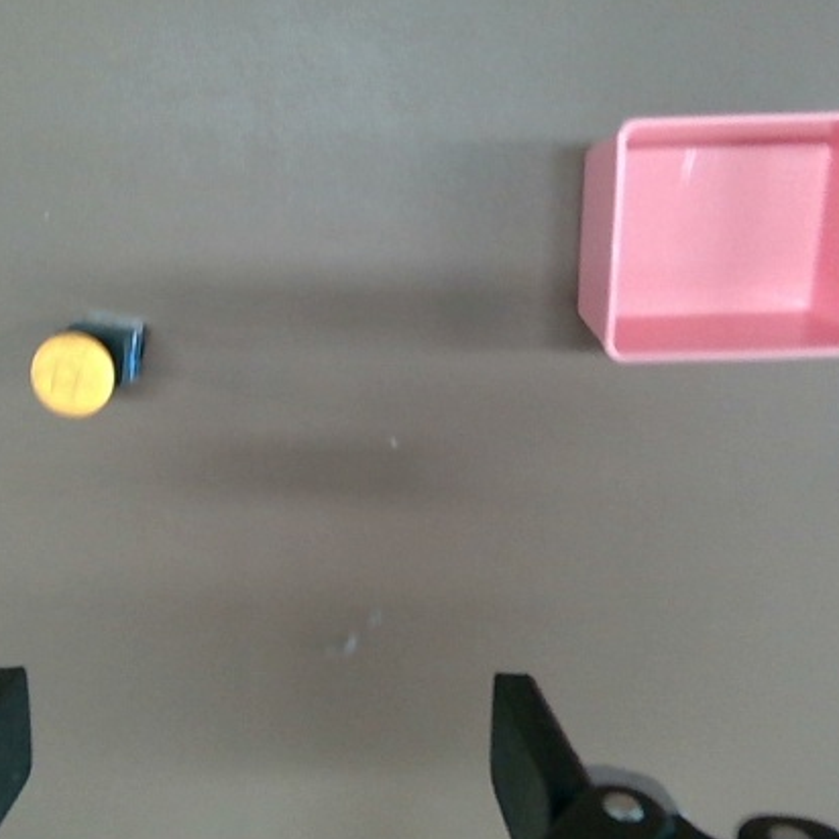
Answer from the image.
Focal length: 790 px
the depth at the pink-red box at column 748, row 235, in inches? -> about 16.7 inches
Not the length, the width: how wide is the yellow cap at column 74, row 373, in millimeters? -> about 39 millimeters
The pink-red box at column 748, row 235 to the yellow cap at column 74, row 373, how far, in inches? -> about 14.1 inches
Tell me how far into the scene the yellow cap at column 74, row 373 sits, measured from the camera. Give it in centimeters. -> about 36.8 centimeters
